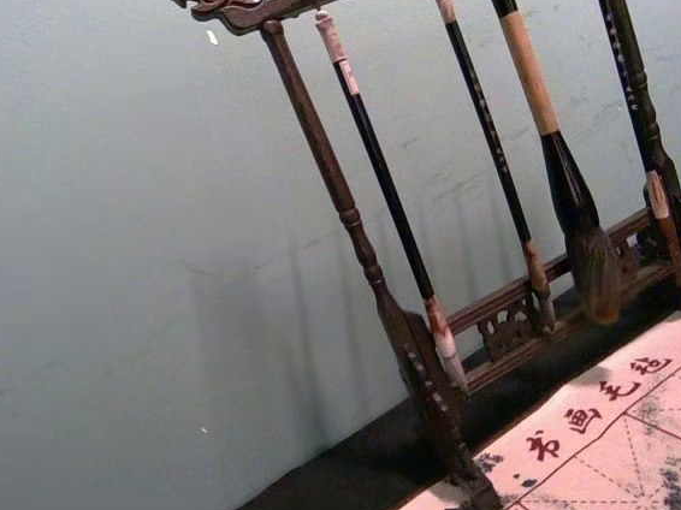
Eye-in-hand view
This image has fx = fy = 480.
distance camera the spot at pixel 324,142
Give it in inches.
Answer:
10.8 in from the camera.
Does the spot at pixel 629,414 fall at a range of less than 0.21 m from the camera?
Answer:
no
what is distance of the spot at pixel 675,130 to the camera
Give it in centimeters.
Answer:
Maybe 51.2 cm.
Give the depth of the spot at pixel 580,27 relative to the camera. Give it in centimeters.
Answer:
46.5 cm.
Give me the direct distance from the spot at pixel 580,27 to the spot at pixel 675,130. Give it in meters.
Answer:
0.164 m or so.
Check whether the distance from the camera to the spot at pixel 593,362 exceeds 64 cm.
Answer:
no
